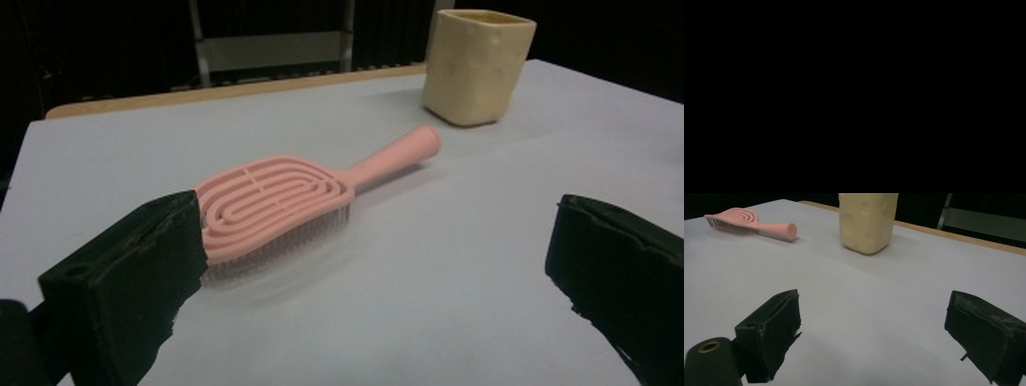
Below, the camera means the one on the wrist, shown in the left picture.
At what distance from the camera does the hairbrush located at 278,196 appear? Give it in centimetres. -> 22.1 cm
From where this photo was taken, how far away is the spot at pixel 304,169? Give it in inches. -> 10.0 in
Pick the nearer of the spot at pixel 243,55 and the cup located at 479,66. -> The cup located at 479,66
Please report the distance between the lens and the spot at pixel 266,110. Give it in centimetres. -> 41.1 cm
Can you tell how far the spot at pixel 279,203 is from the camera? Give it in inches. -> 8.5 in
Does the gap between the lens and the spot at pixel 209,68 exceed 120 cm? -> Yes
